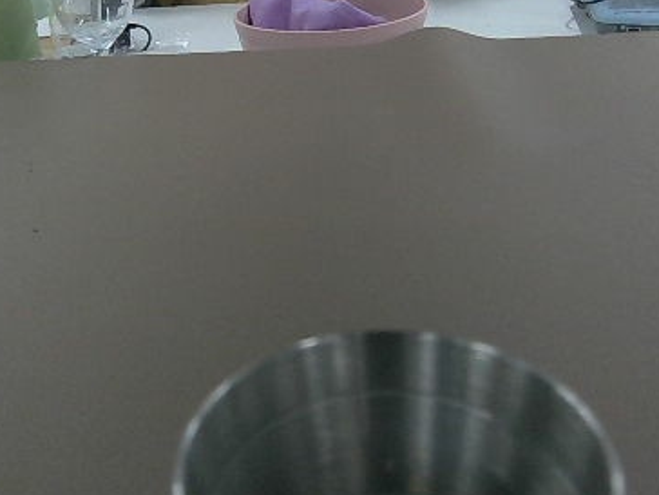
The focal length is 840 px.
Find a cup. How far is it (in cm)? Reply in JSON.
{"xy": [391, 446], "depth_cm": 11.4}
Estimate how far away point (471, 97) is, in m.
0.545
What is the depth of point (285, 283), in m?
0.349
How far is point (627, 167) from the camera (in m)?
0.427
